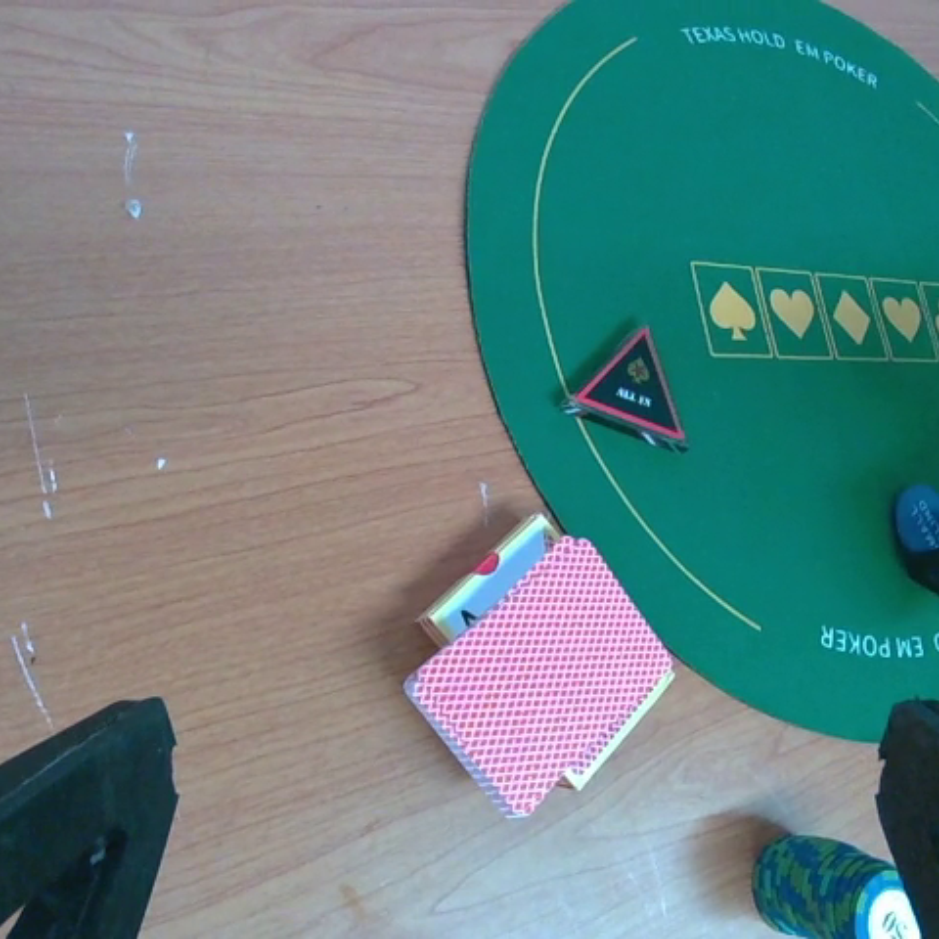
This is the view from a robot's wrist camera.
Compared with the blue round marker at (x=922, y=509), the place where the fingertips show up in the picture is lower.
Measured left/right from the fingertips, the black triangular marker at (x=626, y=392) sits 48 millimeters right.
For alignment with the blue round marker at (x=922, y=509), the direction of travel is right.
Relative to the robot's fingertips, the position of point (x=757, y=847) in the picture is lower.
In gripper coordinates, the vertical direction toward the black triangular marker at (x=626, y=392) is down.
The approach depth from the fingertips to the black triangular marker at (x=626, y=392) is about 274 millimeters.
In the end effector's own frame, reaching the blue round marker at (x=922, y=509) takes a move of 222 millimeters right, 126 millimeters down and 307 millimeters forward.
